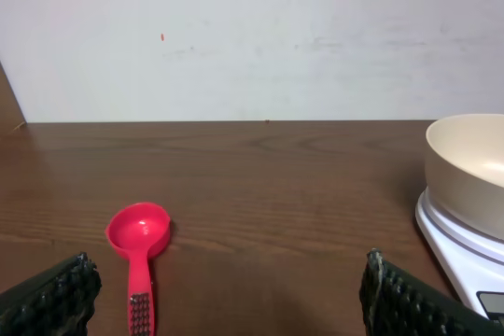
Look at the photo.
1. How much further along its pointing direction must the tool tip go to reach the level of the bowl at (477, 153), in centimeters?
Close to 24.8cm.
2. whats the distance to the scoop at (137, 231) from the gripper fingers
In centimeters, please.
About 27.0cm straight-line.
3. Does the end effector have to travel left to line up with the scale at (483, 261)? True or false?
false
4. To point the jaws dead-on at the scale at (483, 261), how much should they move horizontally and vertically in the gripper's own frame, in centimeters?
Move the gripper 22.2cm to the right and 11.8cm down.
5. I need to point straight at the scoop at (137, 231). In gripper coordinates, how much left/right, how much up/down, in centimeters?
Move 10.6cm to the left and 14.2cm down.
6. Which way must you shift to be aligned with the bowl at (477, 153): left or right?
Hmm, right.
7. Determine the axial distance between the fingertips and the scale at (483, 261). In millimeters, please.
131mm or so.
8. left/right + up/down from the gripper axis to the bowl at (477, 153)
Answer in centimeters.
Aligning the claw with the bowl at (477, 153) in the gripper's own frame takes 28.3cm to the right and 6.5cm down.
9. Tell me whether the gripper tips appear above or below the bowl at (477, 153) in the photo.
The gripper tips appear below the bowl at (477, 153) in the photo.
